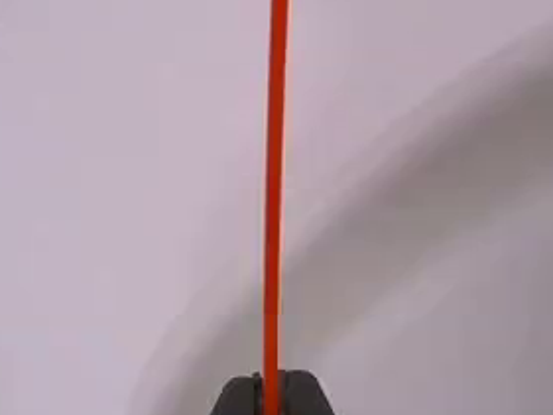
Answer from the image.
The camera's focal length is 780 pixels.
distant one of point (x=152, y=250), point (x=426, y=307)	point (x=152, y=250)
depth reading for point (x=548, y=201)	19 centimeters
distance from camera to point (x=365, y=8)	24 centimeters
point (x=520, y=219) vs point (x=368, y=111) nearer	point (x=520, y=219)
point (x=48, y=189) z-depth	32 centimeters
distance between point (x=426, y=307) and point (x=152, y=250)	11 centimeters
